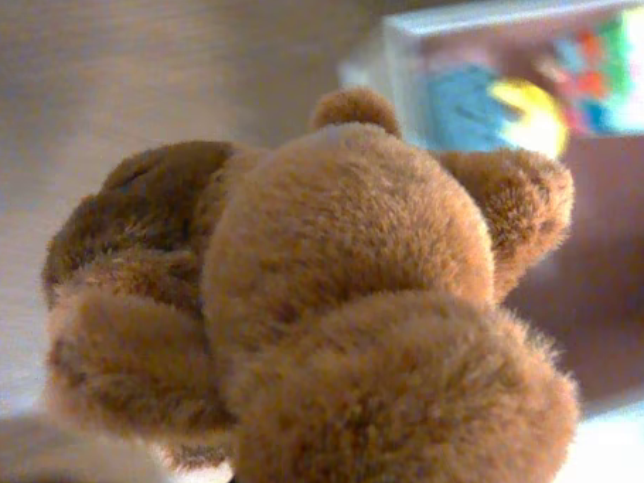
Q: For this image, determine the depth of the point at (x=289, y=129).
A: 10.2 inches
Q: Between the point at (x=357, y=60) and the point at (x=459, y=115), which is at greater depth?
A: The point at (x=357, y=60)
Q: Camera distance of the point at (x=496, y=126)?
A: 7.9 inches
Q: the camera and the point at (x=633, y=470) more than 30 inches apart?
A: Nope
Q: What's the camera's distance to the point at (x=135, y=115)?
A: 9.7 inches
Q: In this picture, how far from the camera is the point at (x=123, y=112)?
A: 9.7 inches
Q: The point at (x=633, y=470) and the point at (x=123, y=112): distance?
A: 17.0 inches
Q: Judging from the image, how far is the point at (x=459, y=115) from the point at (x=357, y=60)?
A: 3.4 inches
